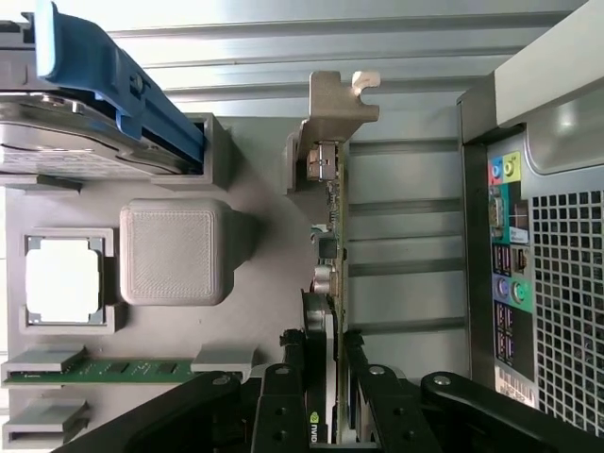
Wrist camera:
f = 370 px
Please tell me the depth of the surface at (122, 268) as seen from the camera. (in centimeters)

It's about 9.9 cm away.

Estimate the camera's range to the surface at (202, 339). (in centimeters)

I'd estimate 23.8 cm.

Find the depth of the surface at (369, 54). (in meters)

Somewhere near 0.241 m.

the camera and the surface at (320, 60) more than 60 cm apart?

No.

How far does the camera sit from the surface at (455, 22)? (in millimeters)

Approximately 240 mm.

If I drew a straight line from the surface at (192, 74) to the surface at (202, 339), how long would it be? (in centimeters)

The distance is about 17.2 cm.

